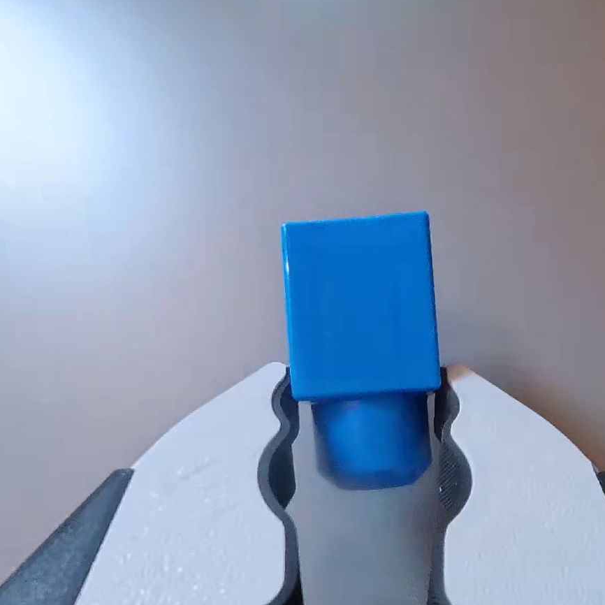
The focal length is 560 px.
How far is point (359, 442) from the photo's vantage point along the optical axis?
0.115 m

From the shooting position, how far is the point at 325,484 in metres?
0.161

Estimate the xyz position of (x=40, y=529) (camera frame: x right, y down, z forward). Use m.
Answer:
(-0.079, 0.071, 0.173)

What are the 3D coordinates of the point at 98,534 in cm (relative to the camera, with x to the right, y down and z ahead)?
(-2.9, 3.4, 8.0)

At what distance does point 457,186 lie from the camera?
0.185 m

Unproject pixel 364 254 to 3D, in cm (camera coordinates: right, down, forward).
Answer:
(1.4, -0.9, 12.1)

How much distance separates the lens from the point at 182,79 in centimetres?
21.6

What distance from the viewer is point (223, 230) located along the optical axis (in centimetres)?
19.5

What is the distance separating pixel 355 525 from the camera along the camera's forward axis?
15.6cm

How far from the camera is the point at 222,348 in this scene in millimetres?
182

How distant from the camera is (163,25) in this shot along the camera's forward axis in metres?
0.225

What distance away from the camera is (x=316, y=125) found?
20.1 cm
